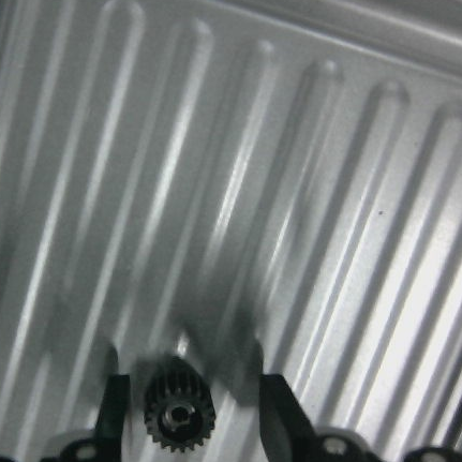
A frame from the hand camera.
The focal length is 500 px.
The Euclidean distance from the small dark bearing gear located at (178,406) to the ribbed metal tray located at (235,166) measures 74 millimeters.
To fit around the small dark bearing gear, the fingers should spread 20 millimeters.
